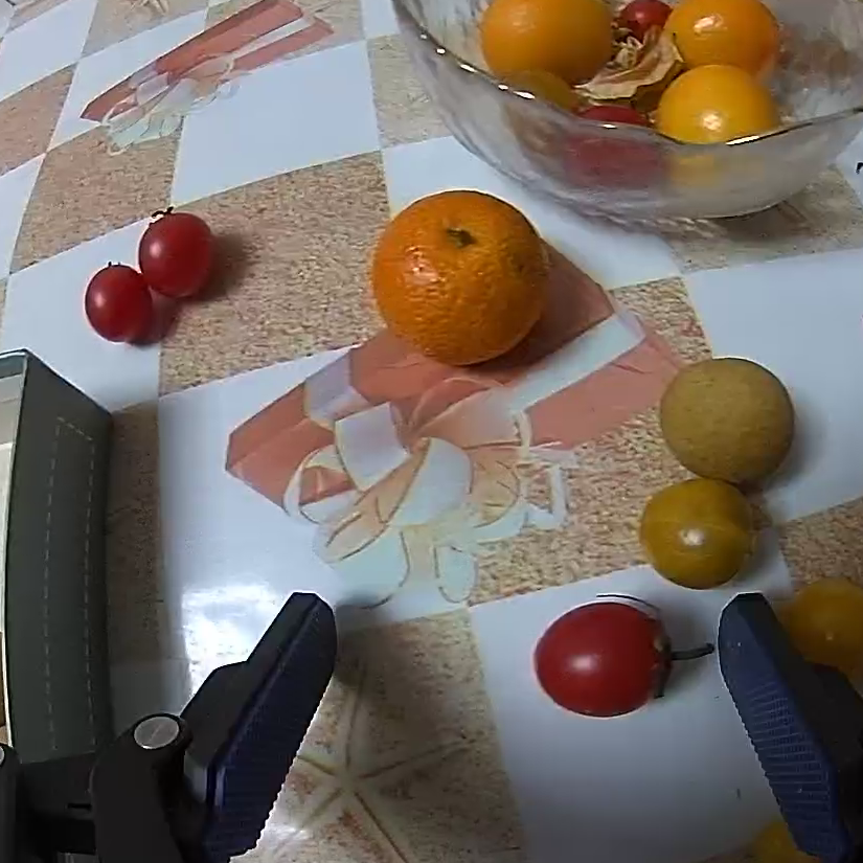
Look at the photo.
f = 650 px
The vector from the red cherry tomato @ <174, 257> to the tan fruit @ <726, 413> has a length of 132 mm.
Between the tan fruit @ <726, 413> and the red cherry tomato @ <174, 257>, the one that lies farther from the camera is the red cherry tomato.
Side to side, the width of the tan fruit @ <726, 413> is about 26 mm.
